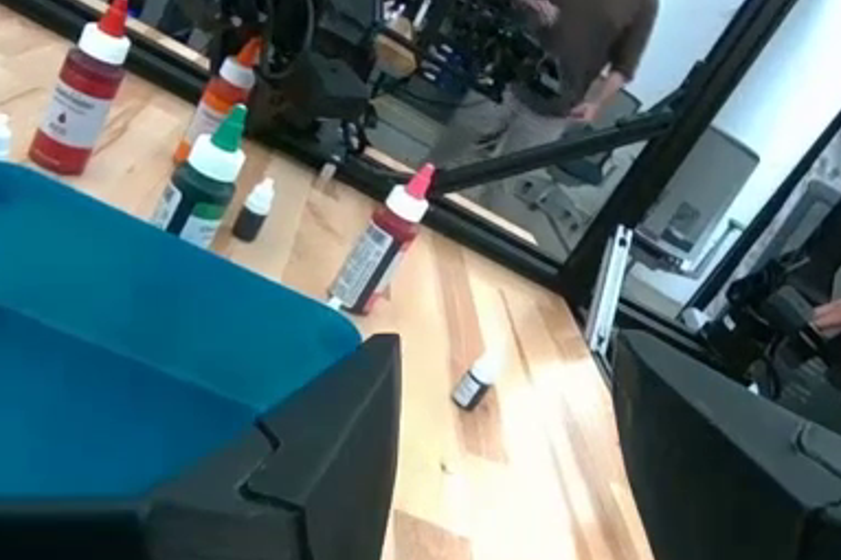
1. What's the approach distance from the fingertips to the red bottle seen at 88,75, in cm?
35.1 cm
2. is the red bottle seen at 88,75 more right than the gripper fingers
no
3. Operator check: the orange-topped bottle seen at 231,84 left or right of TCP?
left
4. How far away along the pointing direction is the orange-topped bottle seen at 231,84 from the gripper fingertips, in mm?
415 mm
